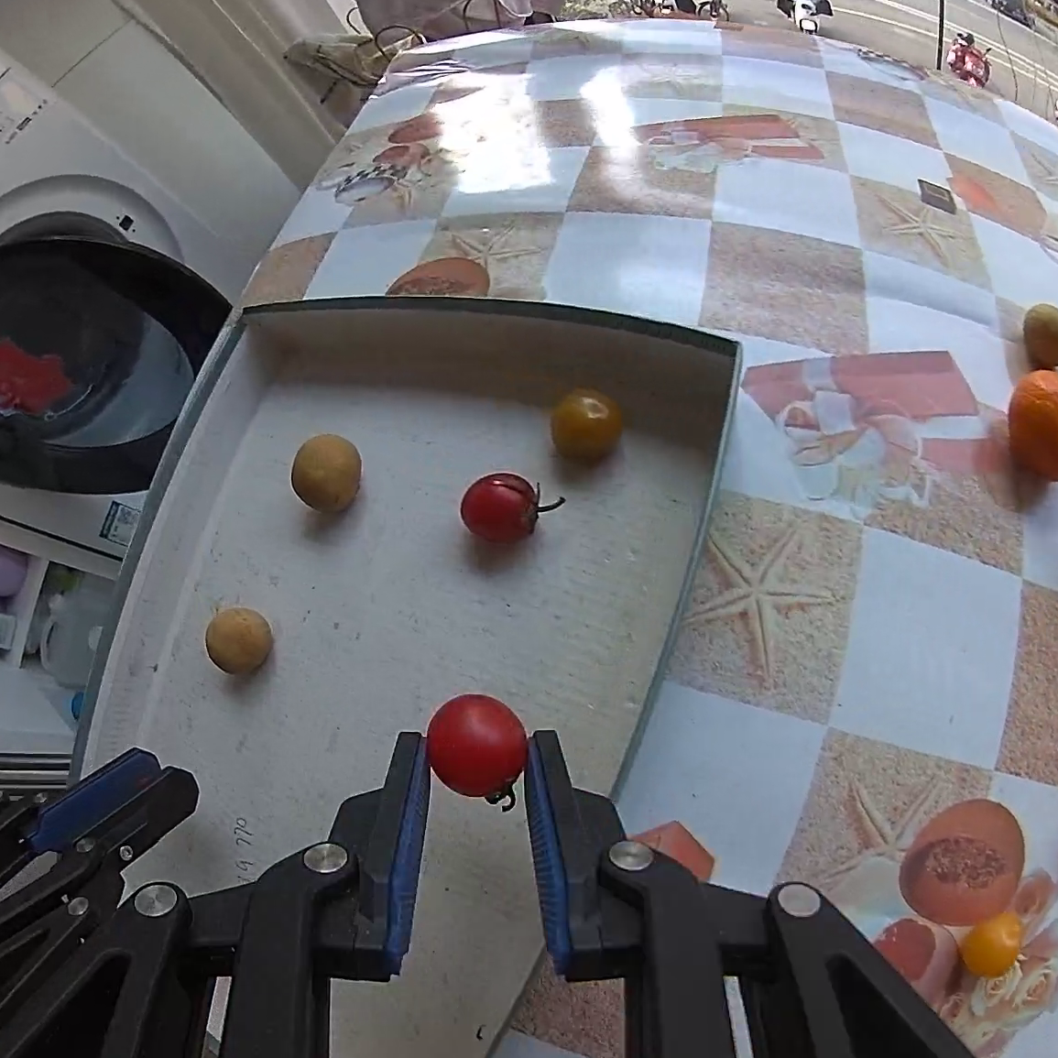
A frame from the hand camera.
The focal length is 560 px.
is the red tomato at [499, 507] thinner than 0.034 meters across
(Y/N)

Y

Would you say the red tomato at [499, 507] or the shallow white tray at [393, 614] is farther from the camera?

shallow white tray

